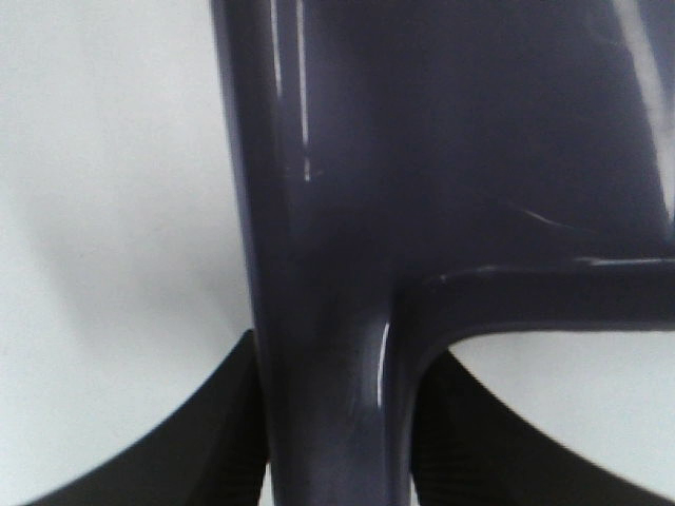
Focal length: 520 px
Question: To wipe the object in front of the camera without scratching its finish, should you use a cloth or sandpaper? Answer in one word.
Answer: Cloth

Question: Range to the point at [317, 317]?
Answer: 5.0 inches

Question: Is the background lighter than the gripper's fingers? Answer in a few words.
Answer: Yes, it is much lighter.

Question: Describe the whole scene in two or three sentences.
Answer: A smooth, glossy, dark object with curved edges fills much of the close-up view. Two black gripper fingers reach in from the bottom, one on each side of its narrow lower part. Behind them is a plain, pale grey surface with a soft shadow.

